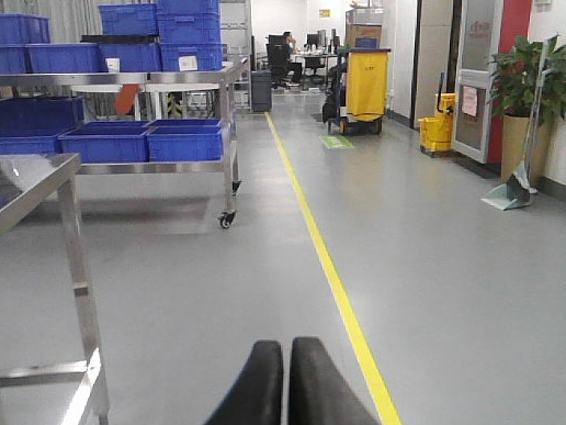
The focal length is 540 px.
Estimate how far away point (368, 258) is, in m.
2.690
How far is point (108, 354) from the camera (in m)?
1.891
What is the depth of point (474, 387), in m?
1.694
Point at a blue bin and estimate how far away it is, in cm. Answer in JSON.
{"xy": [171, 143], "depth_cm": 307.1}
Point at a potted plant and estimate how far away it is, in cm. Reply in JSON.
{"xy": [514, 76], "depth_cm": 355.7}
